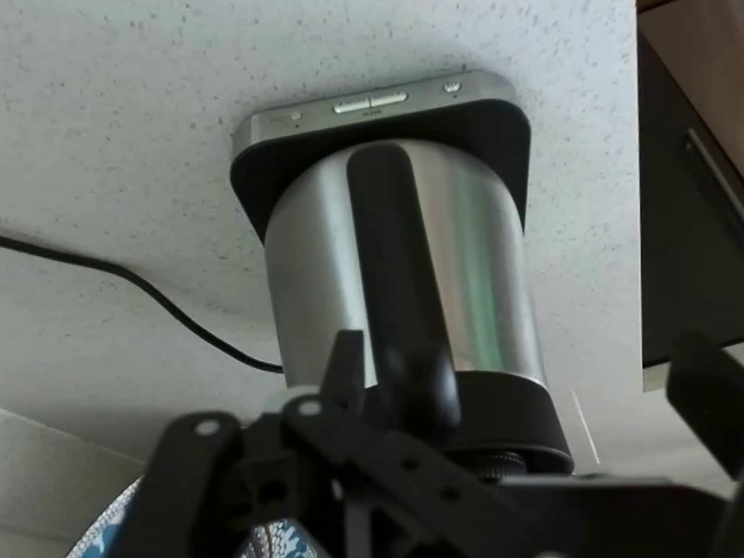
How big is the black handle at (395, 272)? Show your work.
True size ≈ 12.4 cm
Opposite edges: (371, 145), (427, 436)
Apparent size = √((427 - 371)² + (436 - 145)²) = 296 px
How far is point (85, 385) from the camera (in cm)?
54.9
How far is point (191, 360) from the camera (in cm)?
53.8
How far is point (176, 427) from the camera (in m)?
0.107
